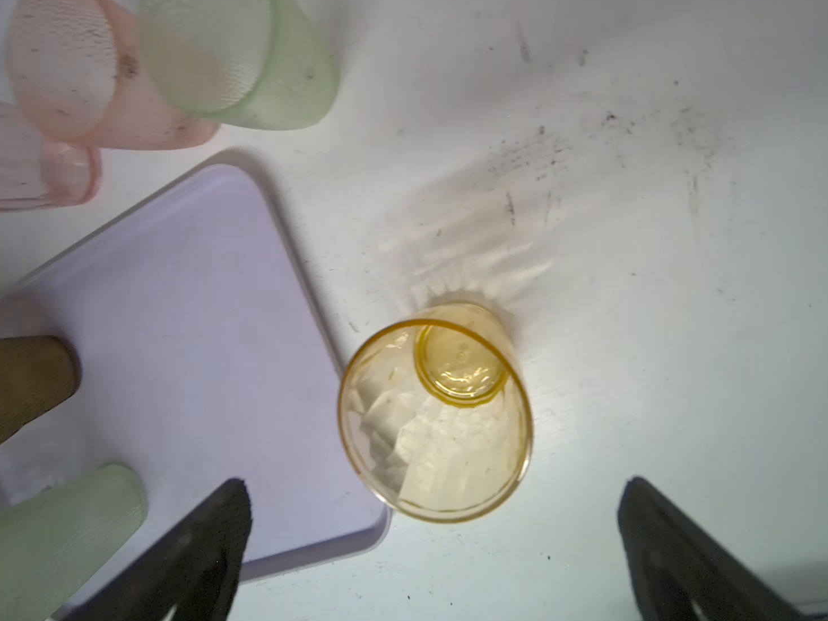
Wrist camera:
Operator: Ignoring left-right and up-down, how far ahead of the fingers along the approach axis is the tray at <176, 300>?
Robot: 18.5 centimetres
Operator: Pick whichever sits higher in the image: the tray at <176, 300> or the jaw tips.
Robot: The tray at <176, 300>
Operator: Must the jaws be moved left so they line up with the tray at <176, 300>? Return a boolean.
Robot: True
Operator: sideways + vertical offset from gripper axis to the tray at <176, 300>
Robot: 19.7 centimetres left and 5.1 centimetres down
